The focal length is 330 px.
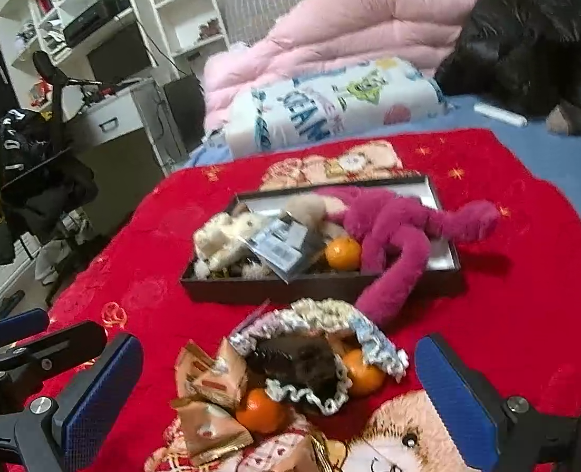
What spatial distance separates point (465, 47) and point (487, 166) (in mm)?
456

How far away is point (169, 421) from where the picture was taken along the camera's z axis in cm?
24.3

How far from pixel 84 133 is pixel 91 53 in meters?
0.632

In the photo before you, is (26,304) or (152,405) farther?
(26,304)

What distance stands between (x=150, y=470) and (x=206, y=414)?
0.078 metres

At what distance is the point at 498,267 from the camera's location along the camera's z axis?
12.13 inches

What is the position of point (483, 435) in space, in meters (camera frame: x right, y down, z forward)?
(0.049, 0.050, 0.059)

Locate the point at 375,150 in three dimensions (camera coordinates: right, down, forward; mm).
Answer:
(180, -180, 657)

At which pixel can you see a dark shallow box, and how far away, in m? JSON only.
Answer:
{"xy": [322, 288], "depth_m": 0.327}

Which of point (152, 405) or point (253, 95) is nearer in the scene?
point (152, 405)

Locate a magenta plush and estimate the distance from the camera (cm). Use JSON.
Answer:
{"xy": [390, 226], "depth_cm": 33.5}

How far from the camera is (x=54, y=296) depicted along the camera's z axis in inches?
52.97

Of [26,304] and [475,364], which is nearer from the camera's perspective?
[475,364]

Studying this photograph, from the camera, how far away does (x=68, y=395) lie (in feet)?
0.212

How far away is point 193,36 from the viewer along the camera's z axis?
4.677ft

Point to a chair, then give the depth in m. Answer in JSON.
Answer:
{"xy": [37, 179], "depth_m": 1.028}

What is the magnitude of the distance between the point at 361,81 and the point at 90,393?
97.2cm

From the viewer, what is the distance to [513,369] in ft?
0.680

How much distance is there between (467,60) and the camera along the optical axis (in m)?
0.702

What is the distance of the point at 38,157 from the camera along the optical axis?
1.004m
